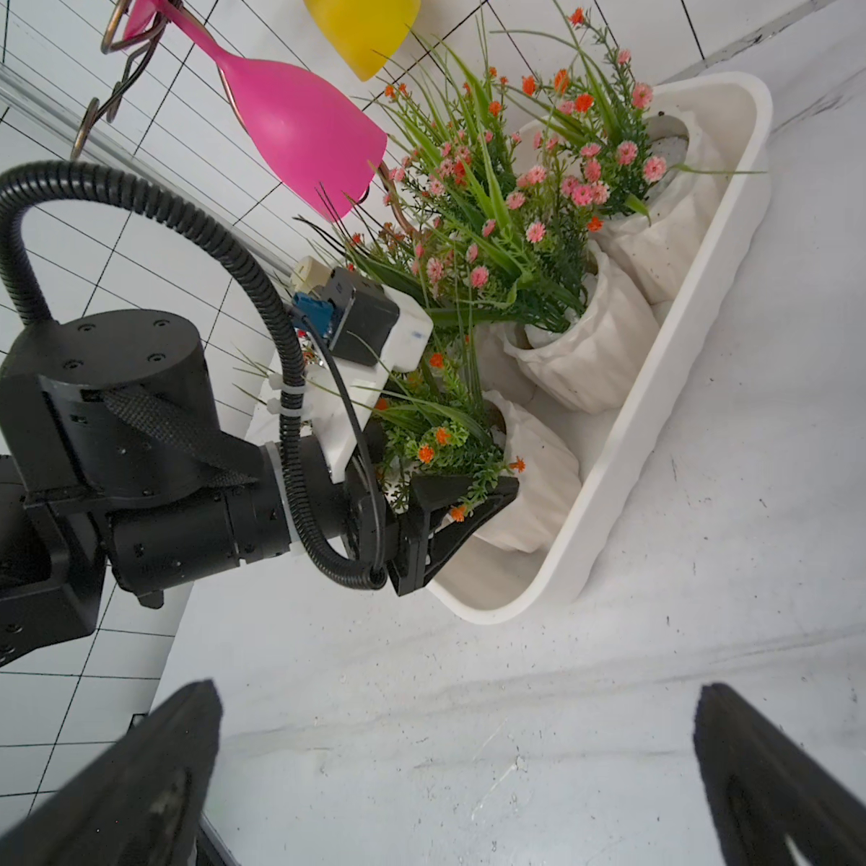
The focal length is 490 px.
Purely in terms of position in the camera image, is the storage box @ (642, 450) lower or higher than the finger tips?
higher
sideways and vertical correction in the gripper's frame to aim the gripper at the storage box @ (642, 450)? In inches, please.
4.4 inches to the right, then 2.1 inches down
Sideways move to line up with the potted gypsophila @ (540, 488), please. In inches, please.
2.1 inches to the right
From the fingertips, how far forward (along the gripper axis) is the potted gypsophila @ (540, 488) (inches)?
8.1 inches
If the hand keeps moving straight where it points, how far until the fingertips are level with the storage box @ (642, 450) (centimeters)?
19.7 centimeters
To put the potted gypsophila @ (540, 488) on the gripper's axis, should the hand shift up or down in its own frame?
down
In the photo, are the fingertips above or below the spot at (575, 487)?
below
